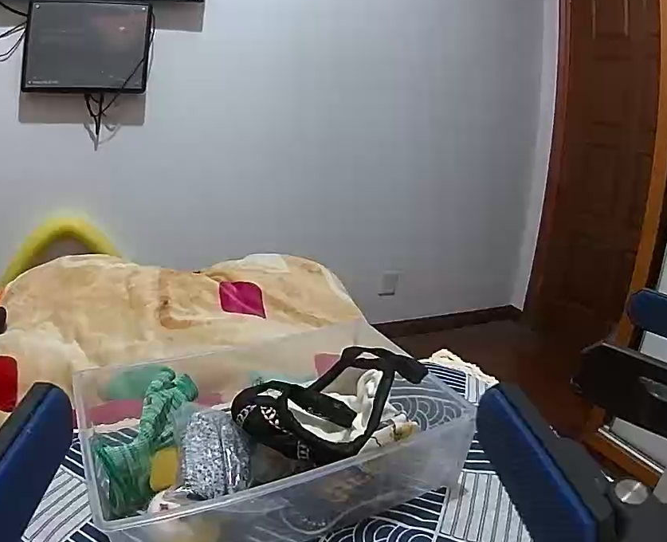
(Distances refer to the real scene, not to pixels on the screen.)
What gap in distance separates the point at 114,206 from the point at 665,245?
5.714 feet

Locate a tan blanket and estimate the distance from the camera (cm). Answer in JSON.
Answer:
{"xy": [155, 298], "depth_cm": 81.7}

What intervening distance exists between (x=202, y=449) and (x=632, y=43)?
2338 mm

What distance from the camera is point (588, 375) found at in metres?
0.128

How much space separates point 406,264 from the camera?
2.152 m

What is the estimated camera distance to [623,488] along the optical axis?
7.4cm

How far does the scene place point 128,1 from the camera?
1.257 m

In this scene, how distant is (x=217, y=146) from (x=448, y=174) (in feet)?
3.431

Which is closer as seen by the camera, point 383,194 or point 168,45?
point 168,45

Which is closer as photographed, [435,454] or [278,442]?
[278,442]

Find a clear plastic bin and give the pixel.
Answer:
(402, 483)

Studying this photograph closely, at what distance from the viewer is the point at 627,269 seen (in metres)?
1.889

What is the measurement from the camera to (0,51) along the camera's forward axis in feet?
3.769

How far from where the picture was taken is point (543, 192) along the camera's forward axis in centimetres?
235.9

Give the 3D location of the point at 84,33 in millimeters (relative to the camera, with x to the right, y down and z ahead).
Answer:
(-732, -716, 1207)

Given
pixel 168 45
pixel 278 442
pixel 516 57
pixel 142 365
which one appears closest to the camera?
pixel 278 442

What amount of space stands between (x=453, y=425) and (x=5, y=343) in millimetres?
656

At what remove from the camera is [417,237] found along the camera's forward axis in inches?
84.14

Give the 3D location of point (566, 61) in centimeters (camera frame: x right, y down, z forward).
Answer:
(120.6, -102.3, 211.1)

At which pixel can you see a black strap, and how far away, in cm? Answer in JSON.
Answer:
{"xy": [316, 411], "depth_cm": 31.3}
